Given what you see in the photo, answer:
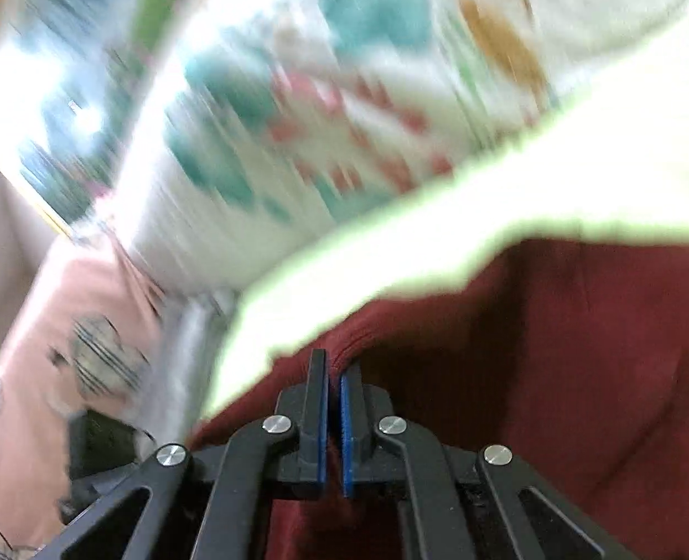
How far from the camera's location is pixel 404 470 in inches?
2.65

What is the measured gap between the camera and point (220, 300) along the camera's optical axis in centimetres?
67.3

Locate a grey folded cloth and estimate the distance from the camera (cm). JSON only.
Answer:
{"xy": [191, 348], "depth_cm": 62.7}

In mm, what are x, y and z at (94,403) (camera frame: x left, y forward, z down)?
(562, 584, 286)

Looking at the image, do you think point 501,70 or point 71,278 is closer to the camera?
point 501,70

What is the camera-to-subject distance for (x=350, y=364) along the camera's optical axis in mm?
107

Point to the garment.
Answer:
(584,348)

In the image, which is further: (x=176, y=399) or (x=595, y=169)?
(x=176, y=399)

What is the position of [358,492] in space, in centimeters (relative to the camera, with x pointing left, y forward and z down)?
(-0.4, 6.6, 4.8)

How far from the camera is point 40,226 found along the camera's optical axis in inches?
57.72

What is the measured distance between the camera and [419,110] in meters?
0.36

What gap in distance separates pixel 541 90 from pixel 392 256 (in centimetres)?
27.2

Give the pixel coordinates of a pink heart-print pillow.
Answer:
(31, 376)

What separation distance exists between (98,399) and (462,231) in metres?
0.80

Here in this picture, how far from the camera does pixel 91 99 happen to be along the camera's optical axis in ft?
2.27

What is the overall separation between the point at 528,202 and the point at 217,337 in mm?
588

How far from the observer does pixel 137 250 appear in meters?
0.71

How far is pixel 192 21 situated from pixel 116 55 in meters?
0.28

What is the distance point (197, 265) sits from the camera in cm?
66.9

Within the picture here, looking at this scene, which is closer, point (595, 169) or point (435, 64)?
point (595, 169)
